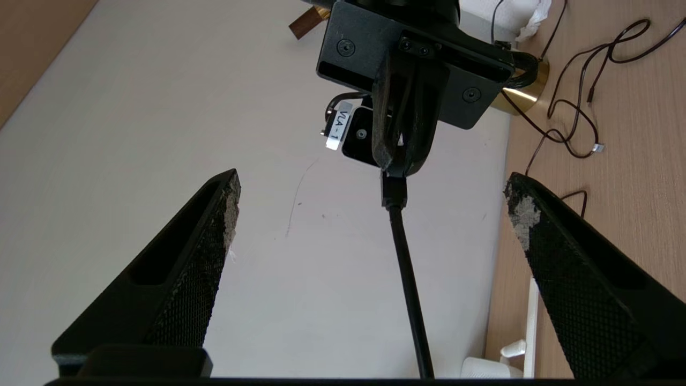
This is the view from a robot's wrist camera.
Guess how far the point at <456, 323> is from the lens.
1) 91.8 cm 2) 59.1 cm
Answer: 2) 59.1 cm
How much distance lies between the point at <456, 323> and the point at <591, 313>, point to point?
1) 38.4 cm 2) 56.4 cm
Answer: 2) 56.4 cm
quick check: the point at <584, 353> or the point at <263, 320> closer to cam?
1) the point at <263, 320> 2) the point at <584, 353>
Answer: 2) the point at <584, 353>
Checking: how far is the point at <247, 188> from my camera right now?
1) 29.8 cm 2) 15.1 cm 3) 116.7 cm 4) 59.0 cm
Answer: 4) 59.0 cm
Camera distance of the point at <591, 313>?
1) 7.7 cm 2) 11.6 cm
Answer: 1) 7.7 cm
Tell me how far into the scene the point at <67, 261> sits, measured from the camera.
1) 99.0 cm 2) 51.5 cm
Answer: 2) 51.5 cm
